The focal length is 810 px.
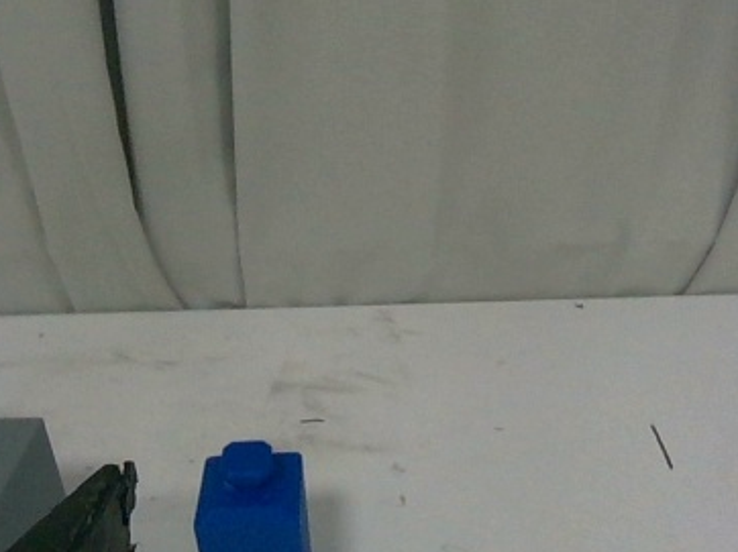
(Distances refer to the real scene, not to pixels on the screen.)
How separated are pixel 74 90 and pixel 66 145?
0.039 m

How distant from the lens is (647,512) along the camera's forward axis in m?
0.440

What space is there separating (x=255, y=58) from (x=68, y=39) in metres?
0.109

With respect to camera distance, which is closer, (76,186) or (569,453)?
(569,453)

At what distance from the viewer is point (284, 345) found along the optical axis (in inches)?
22.94

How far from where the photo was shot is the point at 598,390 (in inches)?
21.02

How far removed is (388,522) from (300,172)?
0.766ft

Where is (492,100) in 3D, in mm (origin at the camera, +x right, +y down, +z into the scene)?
(78, -111, 515)

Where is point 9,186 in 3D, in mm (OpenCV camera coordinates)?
(-242, -61, 544)

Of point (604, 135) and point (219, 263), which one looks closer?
point (604, 135)

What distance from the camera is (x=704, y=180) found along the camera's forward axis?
55.9cm

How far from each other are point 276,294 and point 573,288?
226mm

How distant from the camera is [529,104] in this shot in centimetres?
51.8

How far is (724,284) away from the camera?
620 millimetres

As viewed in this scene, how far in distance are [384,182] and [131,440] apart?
0.763ft

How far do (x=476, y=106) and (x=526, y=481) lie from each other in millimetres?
233

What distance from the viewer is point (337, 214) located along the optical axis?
1.846 ft

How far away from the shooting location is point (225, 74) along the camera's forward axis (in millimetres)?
502

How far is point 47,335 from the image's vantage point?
1.964 feet

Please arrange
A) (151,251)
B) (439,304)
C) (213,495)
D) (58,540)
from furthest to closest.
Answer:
(439,304) > (151,251) > (213,495) > (58,540)

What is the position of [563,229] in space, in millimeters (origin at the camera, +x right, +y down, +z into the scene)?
(138, -33, 580)

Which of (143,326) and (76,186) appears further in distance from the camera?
(143,326)

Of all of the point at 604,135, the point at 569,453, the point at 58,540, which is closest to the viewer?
the point at 58,540
